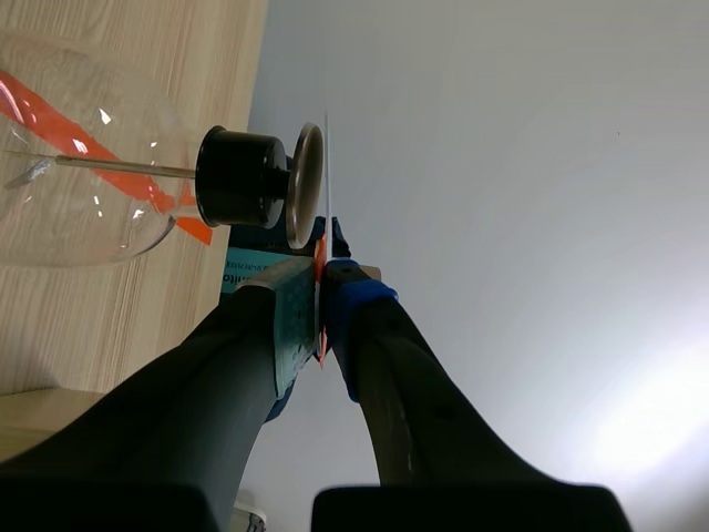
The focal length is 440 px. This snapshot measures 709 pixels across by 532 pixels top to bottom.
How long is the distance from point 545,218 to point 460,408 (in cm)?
113.6

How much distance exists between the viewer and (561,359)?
131.2 centimetres

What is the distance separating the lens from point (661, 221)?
1.081 metres

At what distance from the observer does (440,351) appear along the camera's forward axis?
1.334 metres

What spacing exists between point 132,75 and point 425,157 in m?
0.822

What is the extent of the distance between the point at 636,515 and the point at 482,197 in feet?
5.045

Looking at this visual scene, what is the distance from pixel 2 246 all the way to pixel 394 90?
35.46 inches

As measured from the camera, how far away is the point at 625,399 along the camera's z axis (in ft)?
4.503

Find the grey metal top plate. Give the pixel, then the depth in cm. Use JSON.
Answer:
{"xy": [305, 184], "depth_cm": 15.6}

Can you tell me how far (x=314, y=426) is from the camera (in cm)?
158.0

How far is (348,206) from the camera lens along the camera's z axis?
1.120 meters

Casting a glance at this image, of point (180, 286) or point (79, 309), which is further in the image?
point (180, 286)

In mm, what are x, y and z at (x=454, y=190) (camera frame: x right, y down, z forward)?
(233, -183, 1083)

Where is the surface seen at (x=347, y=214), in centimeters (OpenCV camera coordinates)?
(-3.7, -12.7, 113.0)

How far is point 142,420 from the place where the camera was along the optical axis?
60 mm

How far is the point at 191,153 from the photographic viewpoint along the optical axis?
0.160 metres

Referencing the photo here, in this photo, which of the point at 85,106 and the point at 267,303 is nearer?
the point at 267,303

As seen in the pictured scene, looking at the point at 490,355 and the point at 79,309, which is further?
the point at 490,355
